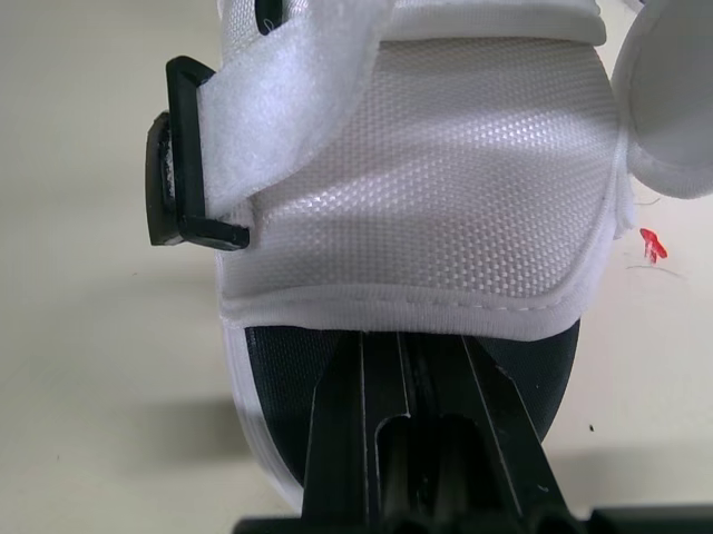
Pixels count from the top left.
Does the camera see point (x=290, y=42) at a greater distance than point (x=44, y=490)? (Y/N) N.
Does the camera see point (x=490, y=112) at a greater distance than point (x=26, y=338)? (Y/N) N.
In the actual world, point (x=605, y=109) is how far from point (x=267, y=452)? 10.6 cm.
